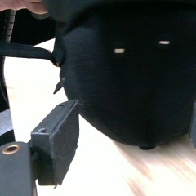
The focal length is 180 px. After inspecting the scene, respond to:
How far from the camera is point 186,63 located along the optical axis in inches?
4.36

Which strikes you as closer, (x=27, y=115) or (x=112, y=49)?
(x=112, y=49)

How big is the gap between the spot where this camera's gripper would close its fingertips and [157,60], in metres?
0.036

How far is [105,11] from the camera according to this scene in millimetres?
102

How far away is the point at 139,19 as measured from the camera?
101 millimetres

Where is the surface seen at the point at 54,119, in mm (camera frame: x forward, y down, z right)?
(79, 9, -18)

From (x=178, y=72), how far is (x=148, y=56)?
24 millimetres

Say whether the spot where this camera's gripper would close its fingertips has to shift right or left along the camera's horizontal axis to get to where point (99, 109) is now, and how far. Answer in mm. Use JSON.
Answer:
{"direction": "left", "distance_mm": 20}

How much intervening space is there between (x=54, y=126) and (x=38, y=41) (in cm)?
124.4

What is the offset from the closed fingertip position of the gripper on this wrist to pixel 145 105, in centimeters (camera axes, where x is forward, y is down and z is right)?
(1.7, -0.1, 1.4)

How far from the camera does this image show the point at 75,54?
0.400ft

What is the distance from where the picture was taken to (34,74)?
41.5 centimetres

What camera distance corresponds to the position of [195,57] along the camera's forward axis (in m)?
0.108

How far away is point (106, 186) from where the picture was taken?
158 mm

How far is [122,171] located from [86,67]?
103 millimetres

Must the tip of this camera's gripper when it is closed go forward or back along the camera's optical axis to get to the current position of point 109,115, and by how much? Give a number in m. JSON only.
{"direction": "forward", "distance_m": 0.028}

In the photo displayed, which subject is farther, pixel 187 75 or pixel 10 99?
pixel 10 99

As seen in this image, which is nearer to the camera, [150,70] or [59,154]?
[59,154]

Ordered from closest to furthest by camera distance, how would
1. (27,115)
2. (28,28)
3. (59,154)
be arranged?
(59,154), (27,115), (28,28)

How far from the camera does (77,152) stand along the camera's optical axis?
0.199 meters

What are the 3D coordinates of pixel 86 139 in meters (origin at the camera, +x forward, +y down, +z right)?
(0.210, 0.048, -0.012)

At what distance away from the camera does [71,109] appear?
0.295 feet

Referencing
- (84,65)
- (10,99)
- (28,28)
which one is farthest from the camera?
(28,28)

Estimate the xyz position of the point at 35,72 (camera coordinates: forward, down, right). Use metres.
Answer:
(0.426, -0.059, -0.142)

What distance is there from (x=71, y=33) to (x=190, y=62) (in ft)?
0.259

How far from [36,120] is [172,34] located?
0.226 metres

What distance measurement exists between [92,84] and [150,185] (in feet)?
0.323
